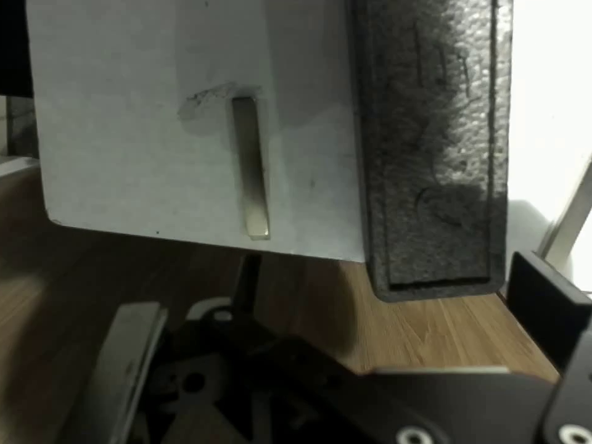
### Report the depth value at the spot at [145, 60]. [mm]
roughly 187 mm

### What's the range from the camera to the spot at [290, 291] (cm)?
roughly 57.3 cm

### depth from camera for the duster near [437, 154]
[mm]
roughly 158 mm

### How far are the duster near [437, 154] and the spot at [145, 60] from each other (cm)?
roughly 12.2 cm

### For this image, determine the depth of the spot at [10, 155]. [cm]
roughly 108.7 cm

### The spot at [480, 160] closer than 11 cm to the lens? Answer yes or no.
no

